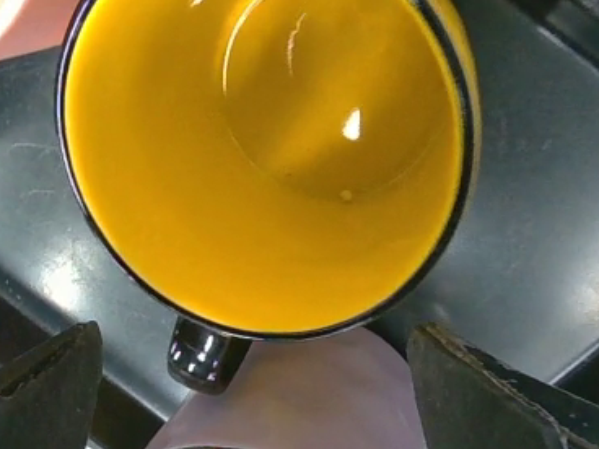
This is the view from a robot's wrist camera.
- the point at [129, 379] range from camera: 10.7 inches
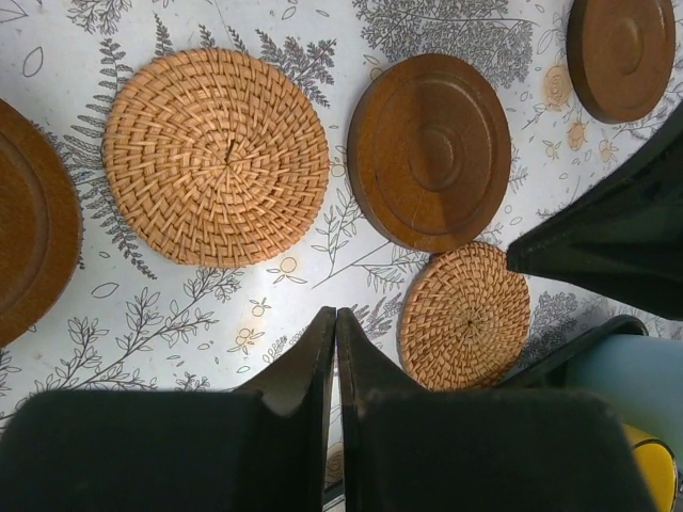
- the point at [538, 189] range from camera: 11.3 inches
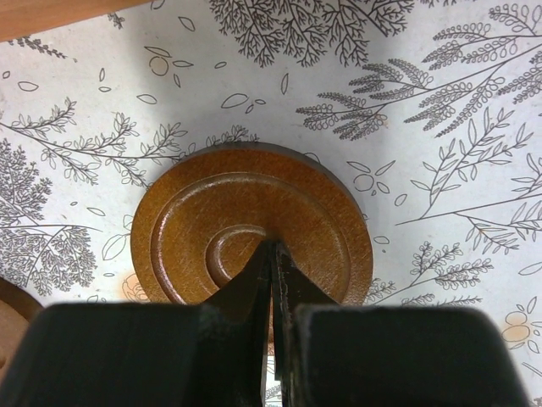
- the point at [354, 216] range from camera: 5.2 inches
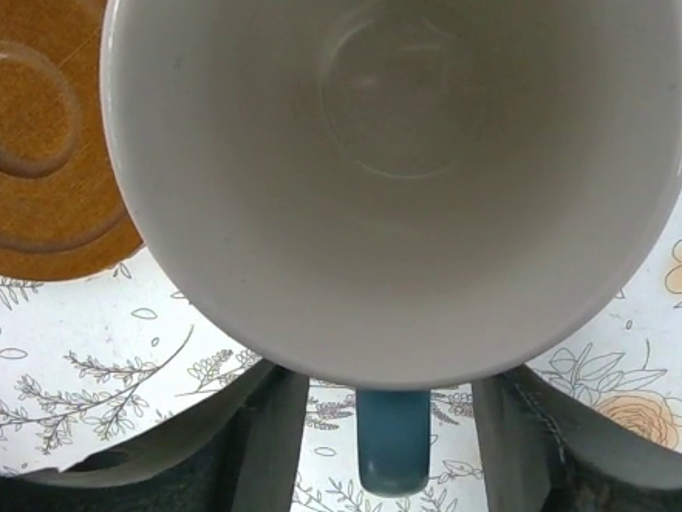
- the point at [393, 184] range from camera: 5.5 inches
